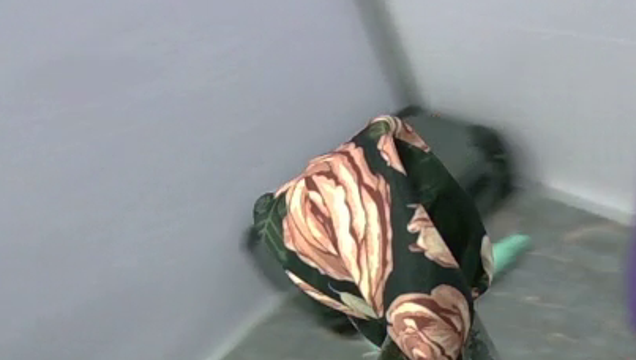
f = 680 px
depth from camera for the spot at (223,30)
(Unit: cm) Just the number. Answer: 89.8
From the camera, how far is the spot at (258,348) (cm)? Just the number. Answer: 90.7
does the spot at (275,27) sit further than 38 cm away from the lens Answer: yes
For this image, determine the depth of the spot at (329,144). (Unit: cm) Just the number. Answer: 102.5
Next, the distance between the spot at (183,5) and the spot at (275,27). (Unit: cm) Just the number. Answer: 12.2
